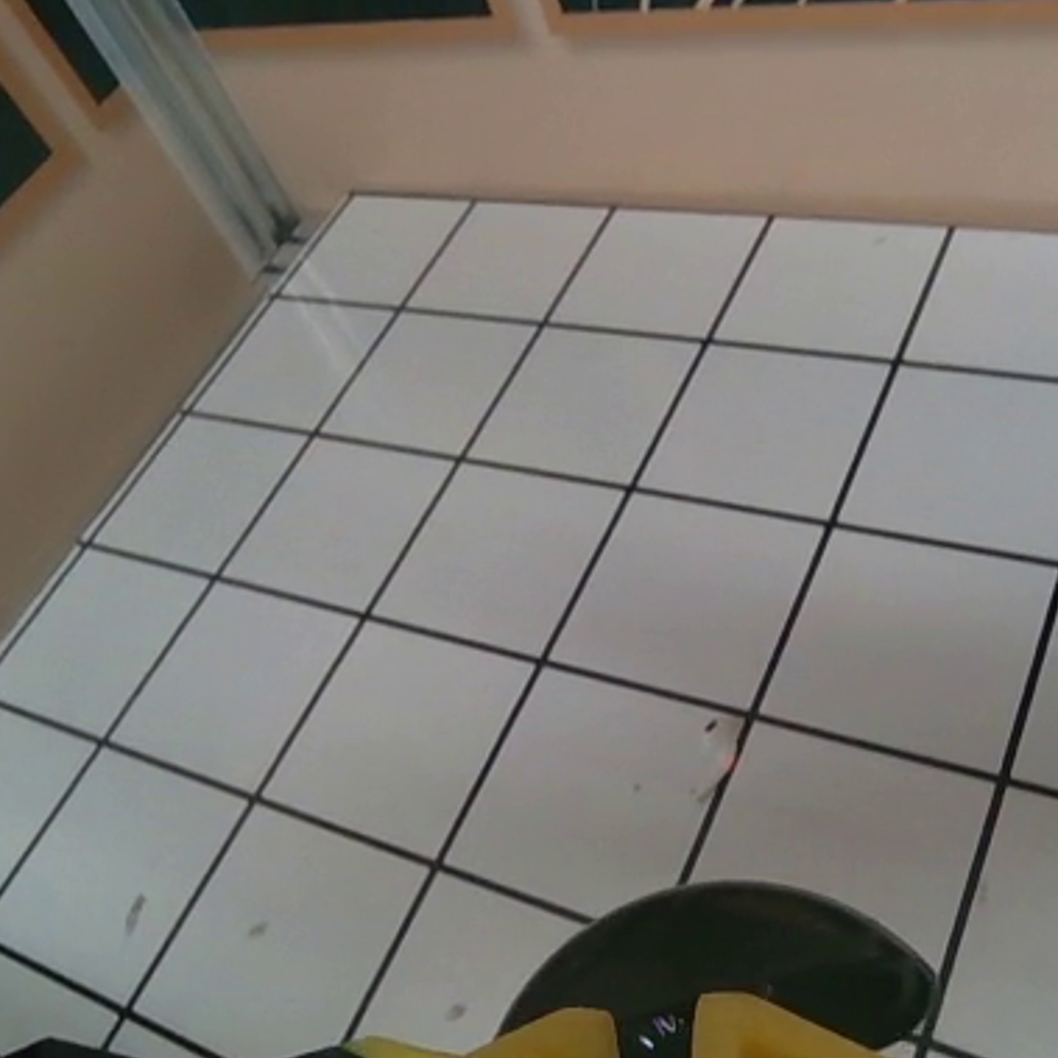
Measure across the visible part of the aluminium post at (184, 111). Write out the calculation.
Physical span: about 5.2 cm
Endpoints: (154, 133), (221, 87)
Apparent span = sqrt((221 - 154)^2 + (133 - 87)^2) = 81 px
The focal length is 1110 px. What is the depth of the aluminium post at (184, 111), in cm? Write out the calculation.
Distance from the camera = focal length * physical span / apparent span = 1110 * 5.2 / 81 = 71.3 cm
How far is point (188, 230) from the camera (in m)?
0.732
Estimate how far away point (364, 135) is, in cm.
68.8
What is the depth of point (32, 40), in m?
0.616
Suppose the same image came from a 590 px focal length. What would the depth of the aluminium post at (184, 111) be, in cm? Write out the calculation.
Distance from the camera = focal length * physical span / apparent span = 590 * 5.2 / 81 = 37.9 cm
